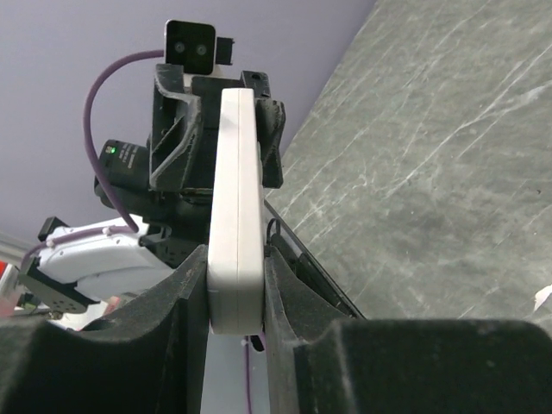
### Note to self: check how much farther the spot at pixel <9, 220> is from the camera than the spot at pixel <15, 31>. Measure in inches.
3.7

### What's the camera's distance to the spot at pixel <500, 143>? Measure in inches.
13.9

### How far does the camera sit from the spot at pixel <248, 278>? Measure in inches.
4.7

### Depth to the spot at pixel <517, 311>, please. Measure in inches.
11.2

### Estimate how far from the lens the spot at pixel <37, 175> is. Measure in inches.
24.7

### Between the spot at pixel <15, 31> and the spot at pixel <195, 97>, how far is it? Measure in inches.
21.6

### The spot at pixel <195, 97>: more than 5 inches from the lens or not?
Yes.

